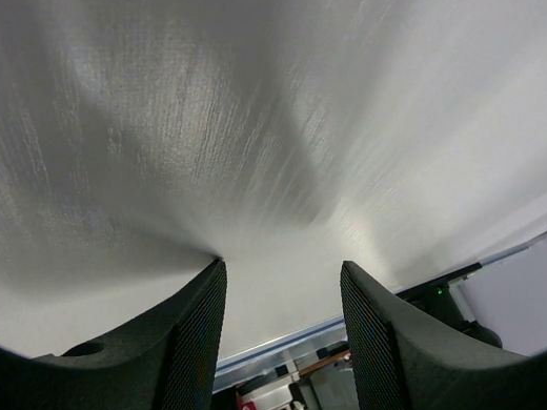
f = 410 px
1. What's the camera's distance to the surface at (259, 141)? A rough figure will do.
9 cm
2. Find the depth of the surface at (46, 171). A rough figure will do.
7 cm
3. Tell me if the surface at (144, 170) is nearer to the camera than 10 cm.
yes
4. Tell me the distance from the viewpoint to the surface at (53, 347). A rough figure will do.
16 cm
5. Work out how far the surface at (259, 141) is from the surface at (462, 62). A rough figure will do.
5 cm
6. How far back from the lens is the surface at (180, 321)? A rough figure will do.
9 cm
